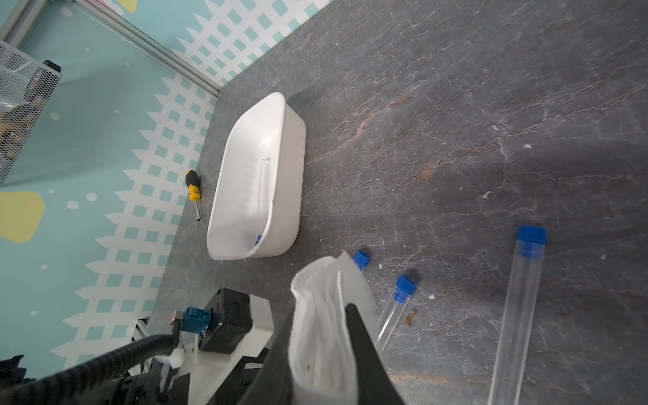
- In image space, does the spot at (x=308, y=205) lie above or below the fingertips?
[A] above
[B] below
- A
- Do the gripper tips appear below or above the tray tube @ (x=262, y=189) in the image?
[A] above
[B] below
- B
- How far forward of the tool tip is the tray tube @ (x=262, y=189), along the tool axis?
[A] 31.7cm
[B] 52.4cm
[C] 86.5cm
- A
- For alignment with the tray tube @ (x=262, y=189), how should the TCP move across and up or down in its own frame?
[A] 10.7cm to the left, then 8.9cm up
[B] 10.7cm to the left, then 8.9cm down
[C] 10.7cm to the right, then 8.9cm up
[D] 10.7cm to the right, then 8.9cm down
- B
